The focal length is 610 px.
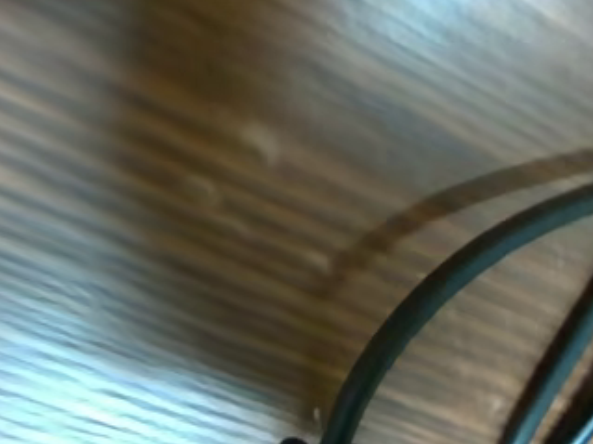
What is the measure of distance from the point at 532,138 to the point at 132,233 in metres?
0.060

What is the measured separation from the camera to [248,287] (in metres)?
0.093

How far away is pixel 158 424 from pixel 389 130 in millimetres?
62

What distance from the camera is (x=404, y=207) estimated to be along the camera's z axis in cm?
9.0

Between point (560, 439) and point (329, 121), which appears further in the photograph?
point (560, 439)

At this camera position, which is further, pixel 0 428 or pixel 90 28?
pixel 0 428

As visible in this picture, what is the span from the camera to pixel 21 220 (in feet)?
0.288

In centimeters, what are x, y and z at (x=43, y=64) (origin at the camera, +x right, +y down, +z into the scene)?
(-3.2, -2.0, 8.1)

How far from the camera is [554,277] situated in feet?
0.315

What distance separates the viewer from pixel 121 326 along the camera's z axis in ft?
0.310

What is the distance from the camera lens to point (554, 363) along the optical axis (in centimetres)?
10.2

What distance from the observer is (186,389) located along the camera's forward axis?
0.099m

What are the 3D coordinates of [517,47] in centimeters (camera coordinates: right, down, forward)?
(3.1, -2.4, 8.3)

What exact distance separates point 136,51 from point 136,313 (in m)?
0.039

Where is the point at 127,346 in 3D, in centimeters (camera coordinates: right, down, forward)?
(-2.7, 2.0, 9.6)

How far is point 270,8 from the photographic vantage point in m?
0.080

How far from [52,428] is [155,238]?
39 millimetres

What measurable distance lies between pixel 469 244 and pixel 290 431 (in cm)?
4.5

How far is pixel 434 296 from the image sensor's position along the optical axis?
0.308 feet

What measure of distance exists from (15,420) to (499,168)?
87 mm
